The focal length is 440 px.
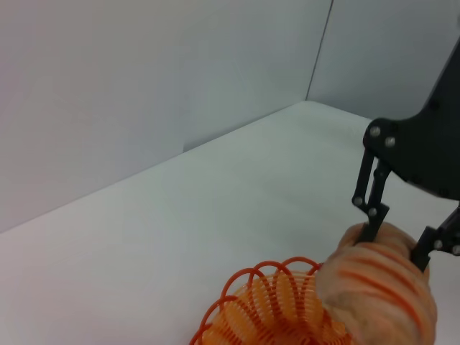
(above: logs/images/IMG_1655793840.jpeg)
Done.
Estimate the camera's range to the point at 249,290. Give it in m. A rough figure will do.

about 0.32m

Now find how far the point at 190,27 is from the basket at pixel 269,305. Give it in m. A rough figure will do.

about 0.33m

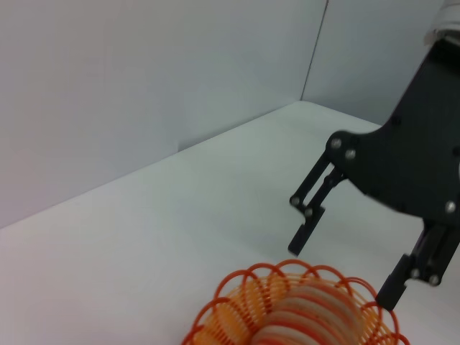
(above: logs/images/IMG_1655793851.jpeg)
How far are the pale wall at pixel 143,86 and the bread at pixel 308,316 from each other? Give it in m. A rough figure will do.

about 0.31m

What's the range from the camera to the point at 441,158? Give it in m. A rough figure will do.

about 0.20m

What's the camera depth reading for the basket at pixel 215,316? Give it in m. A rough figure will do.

about 0.30m

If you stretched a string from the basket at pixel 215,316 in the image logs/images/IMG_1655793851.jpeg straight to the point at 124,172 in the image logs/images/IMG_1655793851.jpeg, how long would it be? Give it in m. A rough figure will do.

about 0.27m

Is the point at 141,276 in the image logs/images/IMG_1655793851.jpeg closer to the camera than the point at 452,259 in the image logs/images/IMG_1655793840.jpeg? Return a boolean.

true

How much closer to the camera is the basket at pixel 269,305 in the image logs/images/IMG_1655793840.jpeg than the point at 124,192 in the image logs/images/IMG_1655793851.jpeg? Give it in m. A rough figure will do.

0.16m

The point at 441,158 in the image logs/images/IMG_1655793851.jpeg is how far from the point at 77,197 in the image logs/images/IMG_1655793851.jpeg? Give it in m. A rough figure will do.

about 0.37m

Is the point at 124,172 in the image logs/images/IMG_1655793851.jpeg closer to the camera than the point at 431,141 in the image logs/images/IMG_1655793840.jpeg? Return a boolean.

false

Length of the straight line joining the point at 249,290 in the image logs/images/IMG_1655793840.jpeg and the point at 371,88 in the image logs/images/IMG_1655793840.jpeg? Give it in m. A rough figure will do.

about 0.63m

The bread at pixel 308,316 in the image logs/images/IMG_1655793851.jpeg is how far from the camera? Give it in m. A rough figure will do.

about 0.29m

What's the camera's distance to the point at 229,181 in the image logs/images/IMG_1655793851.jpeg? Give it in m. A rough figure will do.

about 0.55m

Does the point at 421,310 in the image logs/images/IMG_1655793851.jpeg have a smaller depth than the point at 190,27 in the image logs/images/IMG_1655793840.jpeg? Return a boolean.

true

